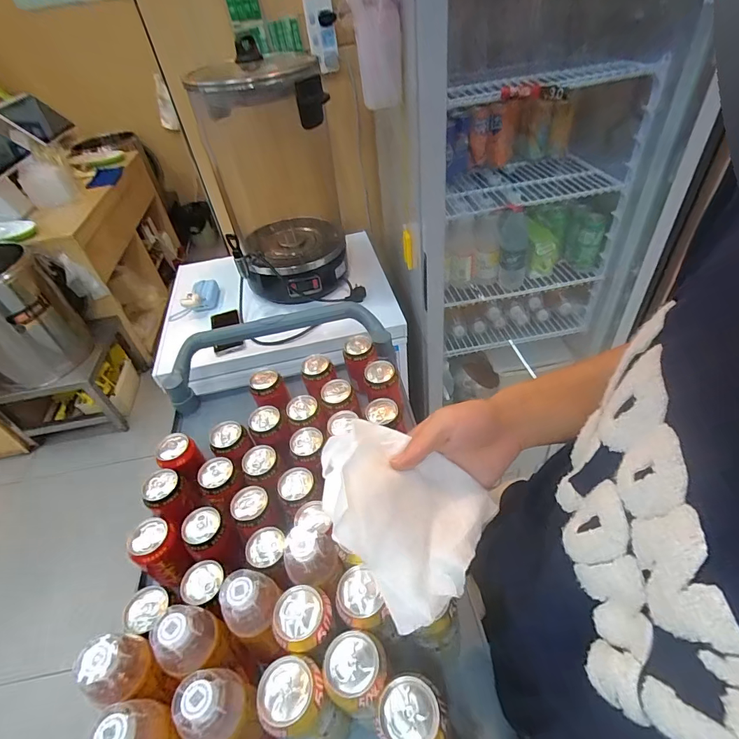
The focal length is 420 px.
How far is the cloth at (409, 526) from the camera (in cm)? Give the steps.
Opposite edges: (348, 426), (462, 594)
Actual size ~ 17.1 cm
Size in the image = sqrt((462 - 348)**2 + (594 - 426)**2) = 203 px
Distance from the camera = focal length * actual size / size in the image = 420 * 17.1 / 203 = 35.4 cm
